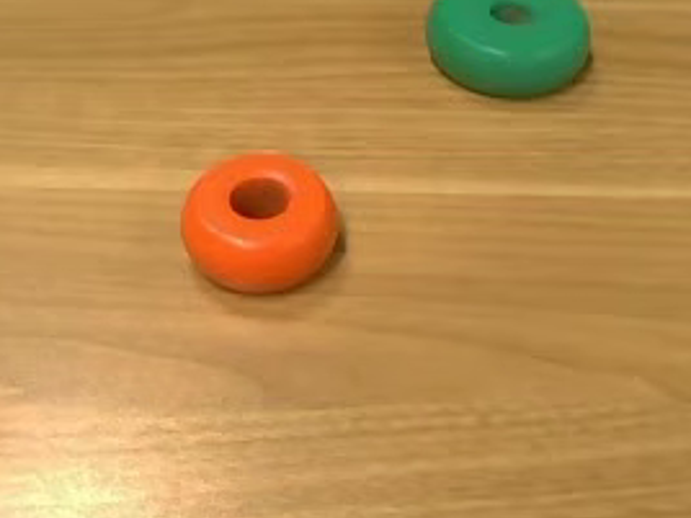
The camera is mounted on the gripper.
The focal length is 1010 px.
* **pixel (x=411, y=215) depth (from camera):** 30.4 centimetres.
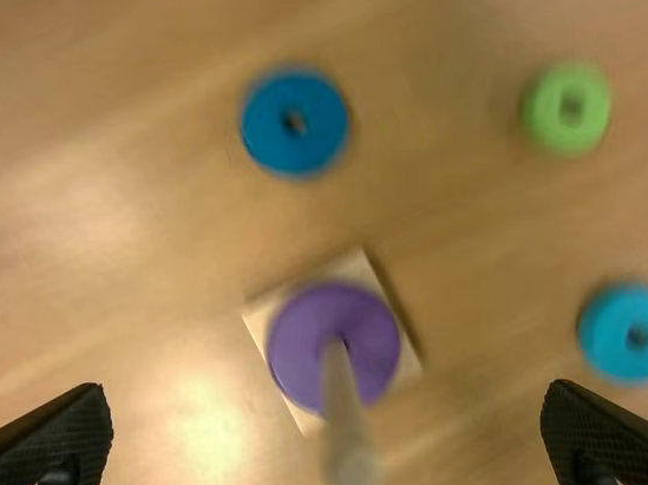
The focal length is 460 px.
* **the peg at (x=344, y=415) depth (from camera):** 14.0 centimetres.
